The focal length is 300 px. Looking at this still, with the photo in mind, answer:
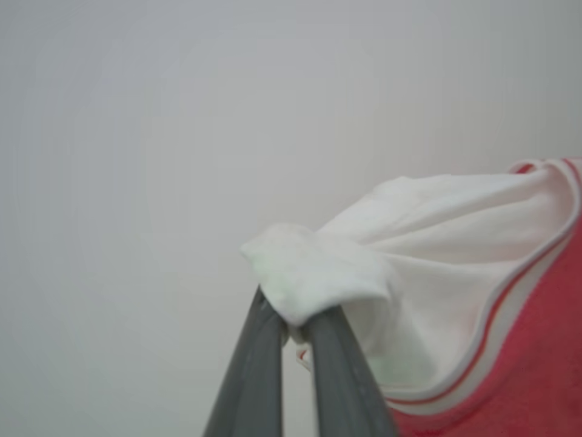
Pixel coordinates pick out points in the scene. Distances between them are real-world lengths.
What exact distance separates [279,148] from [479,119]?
259 millimetres

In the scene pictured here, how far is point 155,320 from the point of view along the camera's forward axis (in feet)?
1.21

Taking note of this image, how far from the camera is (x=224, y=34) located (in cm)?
34.8

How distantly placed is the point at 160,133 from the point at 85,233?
0.486 feet

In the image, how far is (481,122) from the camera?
36.9 centimetres

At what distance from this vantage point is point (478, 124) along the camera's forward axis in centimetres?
36.9

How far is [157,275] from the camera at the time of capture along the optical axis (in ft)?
1.20

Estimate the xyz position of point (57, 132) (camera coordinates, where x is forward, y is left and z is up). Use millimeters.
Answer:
(337, 271, 100)

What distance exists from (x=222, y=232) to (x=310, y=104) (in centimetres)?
19.3

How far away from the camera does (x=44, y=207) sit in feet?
1.13

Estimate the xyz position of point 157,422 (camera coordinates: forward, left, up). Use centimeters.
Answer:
(38.1, 17.0, -25.9)

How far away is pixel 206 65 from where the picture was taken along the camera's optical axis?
34.7 centimetres

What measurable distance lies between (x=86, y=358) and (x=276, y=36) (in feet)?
1.50

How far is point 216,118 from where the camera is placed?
0.36 metres

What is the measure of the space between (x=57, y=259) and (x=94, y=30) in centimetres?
27.1

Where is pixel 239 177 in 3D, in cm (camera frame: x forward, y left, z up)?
(36.6, 6.3, 5.2)

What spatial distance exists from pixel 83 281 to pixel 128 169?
144mm

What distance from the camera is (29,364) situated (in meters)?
0.36
